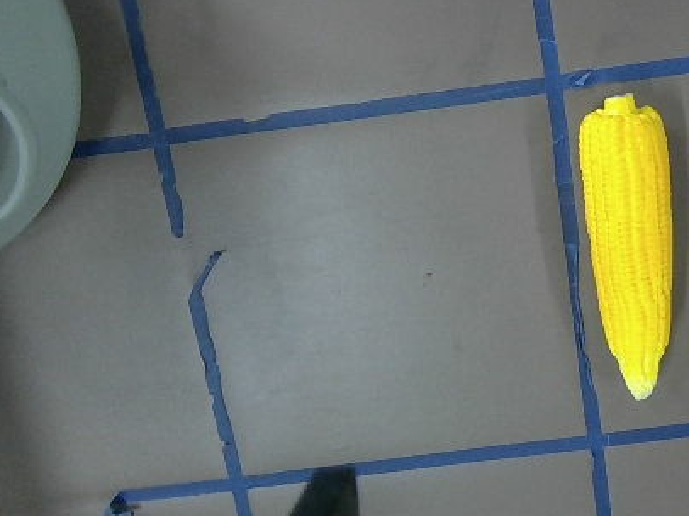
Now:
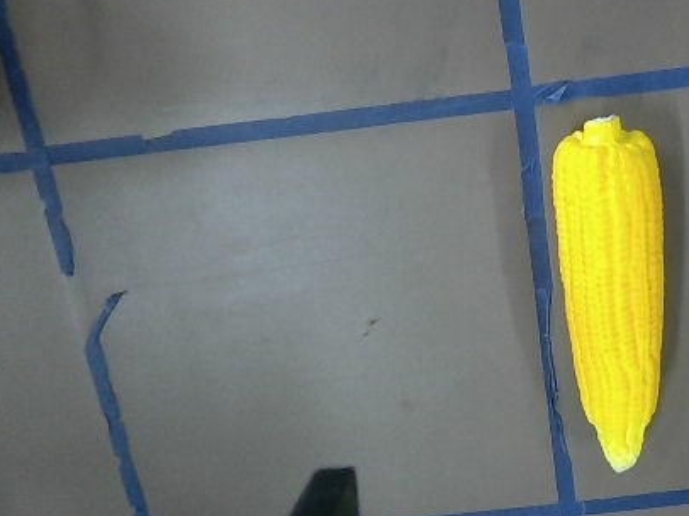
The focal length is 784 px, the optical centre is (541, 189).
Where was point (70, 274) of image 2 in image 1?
[180, 235]
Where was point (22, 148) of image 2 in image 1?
[146, 130]
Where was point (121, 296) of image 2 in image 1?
[221, 254]
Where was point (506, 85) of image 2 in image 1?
[540, 74]
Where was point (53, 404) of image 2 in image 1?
[160, 350]
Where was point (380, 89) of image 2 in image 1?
[438, 78]
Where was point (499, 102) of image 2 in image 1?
[535, 88]
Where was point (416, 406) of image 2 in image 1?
[465, 348]
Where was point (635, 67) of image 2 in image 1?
[645, 57]
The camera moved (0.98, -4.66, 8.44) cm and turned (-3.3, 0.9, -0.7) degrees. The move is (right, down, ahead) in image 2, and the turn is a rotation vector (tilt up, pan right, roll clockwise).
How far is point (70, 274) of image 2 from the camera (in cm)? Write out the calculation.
Match in image 1: (180, 235)
Lens distortion: small
Corrected for the turn = (180, 235) rotated by (3.3, -0.9, 0.7) degrees = (165, 185)
Shift in x = 165 - 70 = 95 px
Pixels from centre = 165 - 541 = -376 px
Depth = (focal length * move right - pixels from centre * move ahead) / shift = (784 * 0.98 - (-376) * 8.44) / 95 = (768.32 - (-3173.44)) / 95 = 3941.76 / 95 = 41.5 cm
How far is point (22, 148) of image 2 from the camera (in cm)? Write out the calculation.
Match in image 1: (146, 130)
Lens distortion: small
Corrected for the turn = (146, 130) rotated by (3.3, -0.9, 0.7) degrees = (129, 79)
Shift in x = 129 - 22 = 107 px
Pixels from centre = 129 - 541 = -412 px
Depth = (focal length * move right - pixels from centre * move ahead) / shift = (784 * 0.98 - (-412) * 8.44) / 107 = (768.32 - (-3477.28)) / 107 = 4245.6 / 107 = 39.7 cm
